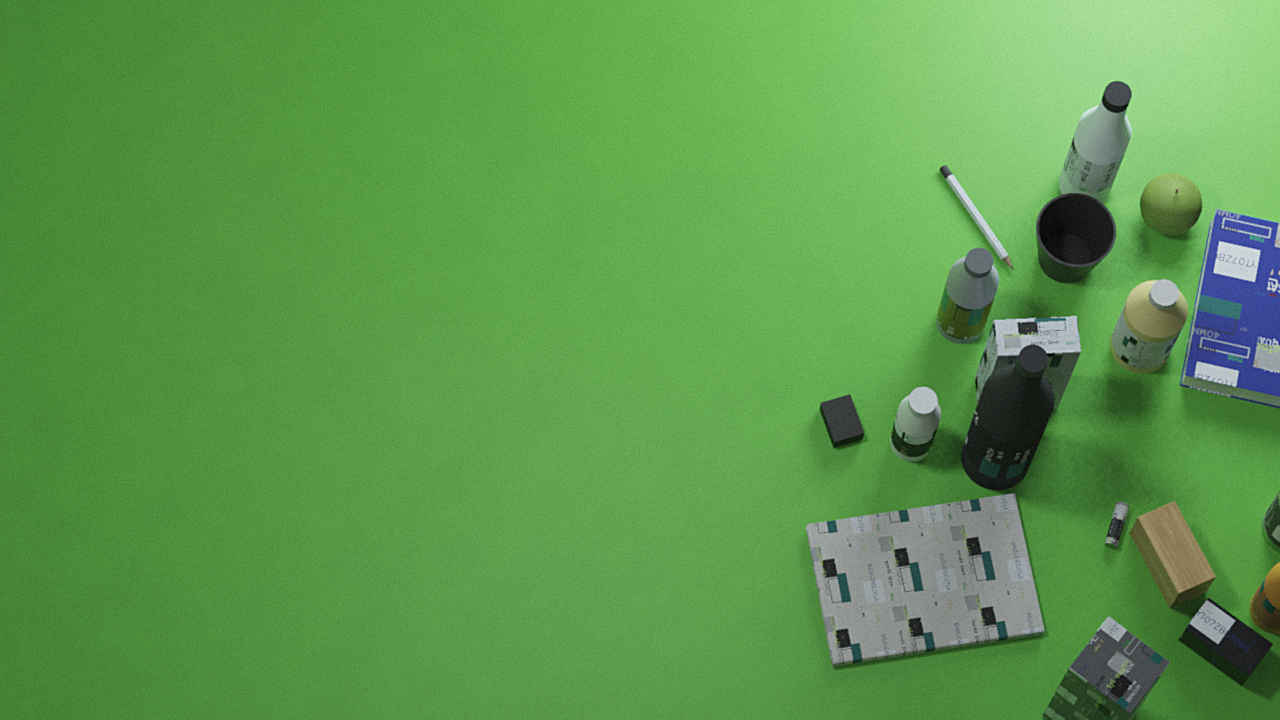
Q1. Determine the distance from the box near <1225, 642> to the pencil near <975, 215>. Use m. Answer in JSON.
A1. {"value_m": 0.56}

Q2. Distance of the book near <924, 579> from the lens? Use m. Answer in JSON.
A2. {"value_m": 3.29}

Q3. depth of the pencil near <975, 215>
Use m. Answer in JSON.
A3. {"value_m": 3.45}

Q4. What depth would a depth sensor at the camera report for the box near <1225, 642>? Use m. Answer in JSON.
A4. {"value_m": 3.24}

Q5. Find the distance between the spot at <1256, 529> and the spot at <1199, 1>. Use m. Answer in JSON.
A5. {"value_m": 0.65}

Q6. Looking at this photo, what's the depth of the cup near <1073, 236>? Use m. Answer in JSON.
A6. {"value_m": 3.45}

